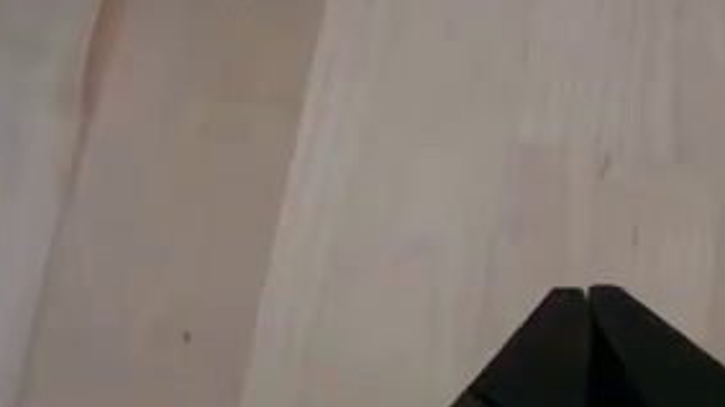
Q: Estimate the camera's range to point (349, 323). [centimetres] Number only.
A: 17.6
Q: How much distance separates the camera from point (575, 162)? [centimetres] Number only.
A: 17.2
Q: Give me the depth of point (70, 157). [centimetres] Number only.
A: 19.6
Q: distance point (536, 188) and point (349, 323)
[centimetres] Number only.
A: 4.8
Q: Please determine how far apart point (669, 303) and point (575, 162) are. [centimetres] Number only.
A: 3.5
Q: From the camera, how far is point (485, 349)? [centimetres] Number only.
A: 16.9
